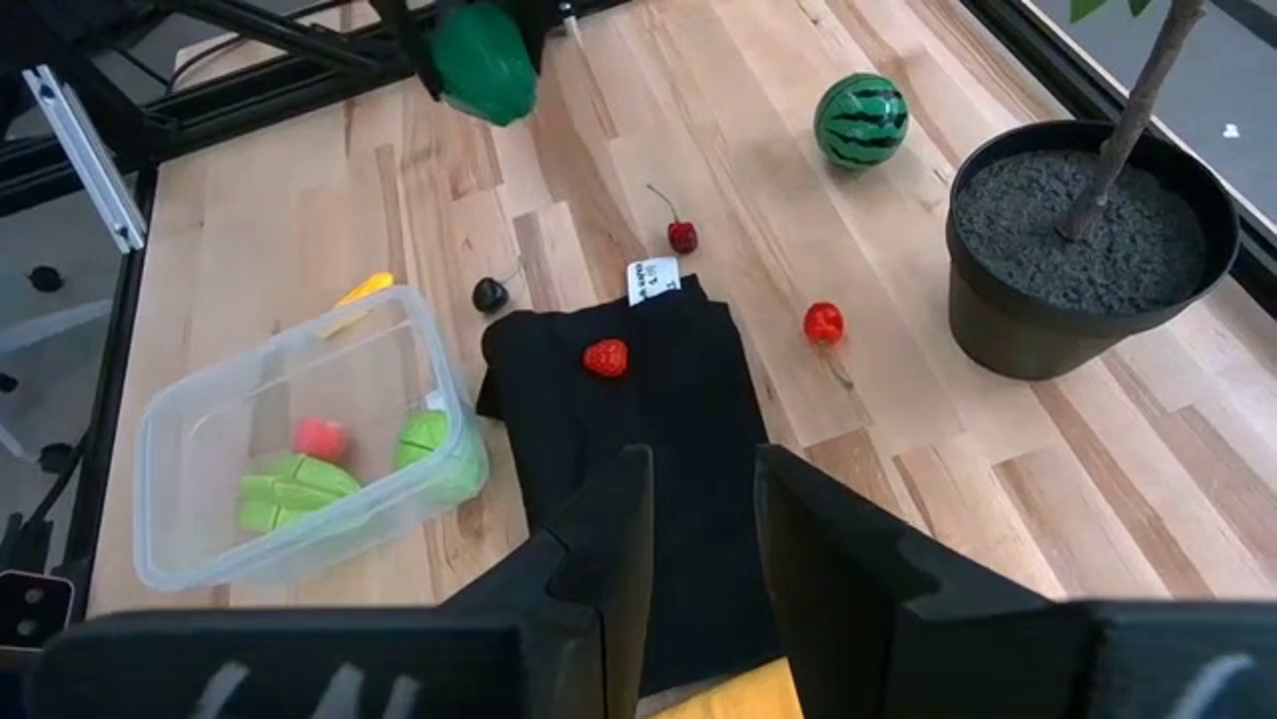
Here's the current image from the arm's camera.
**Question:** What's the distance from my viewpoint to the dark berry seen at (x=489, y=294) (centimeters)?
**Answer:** 44.9 cm

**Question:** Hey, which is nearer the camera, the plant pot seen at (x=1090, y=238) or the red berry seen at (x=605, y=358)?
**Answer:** The plant pot

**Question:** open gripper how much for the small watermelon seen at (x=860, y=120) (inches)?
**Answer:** 2.4 in

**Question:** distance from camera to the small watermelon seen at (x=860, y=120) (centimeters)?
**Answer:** 42.4 cm

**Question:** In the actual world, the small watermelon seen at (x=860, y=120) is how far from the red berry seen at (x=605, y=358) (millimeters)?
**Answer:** 229 mm

